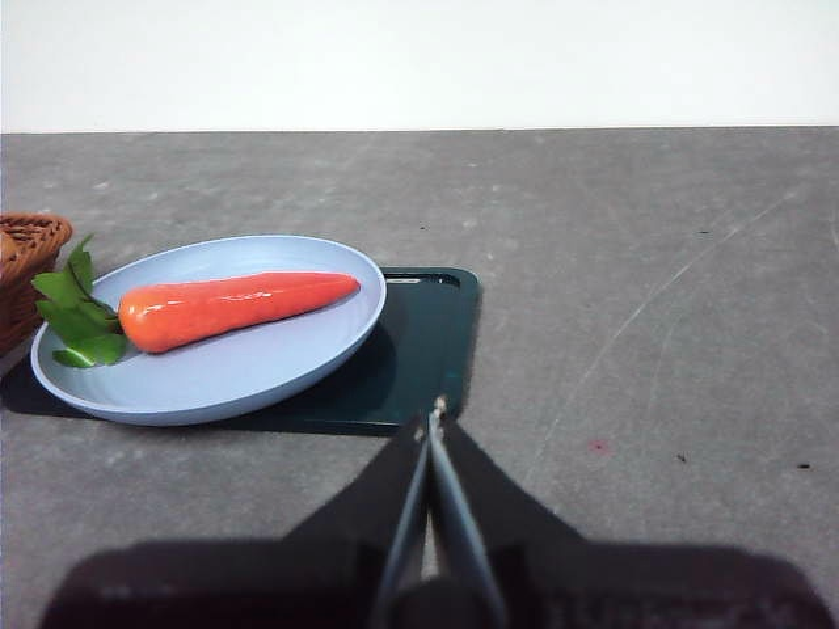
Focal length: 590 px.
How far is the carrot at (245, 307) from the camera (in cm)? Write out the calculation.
True size: about 12.8 cm
Endpoints: (121, 322), (343, 297)
Apparent size = sqrt((343 - 121)^2 + (322 - 297)^2) = 223 px
Distance = focal length * true size / apparent size = 590 * 12.8 / 223 = 33.9 cm
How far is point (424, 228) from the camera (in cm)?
50.9
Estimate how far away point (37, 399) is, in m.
0.335
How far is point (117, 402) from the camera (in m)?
0.316
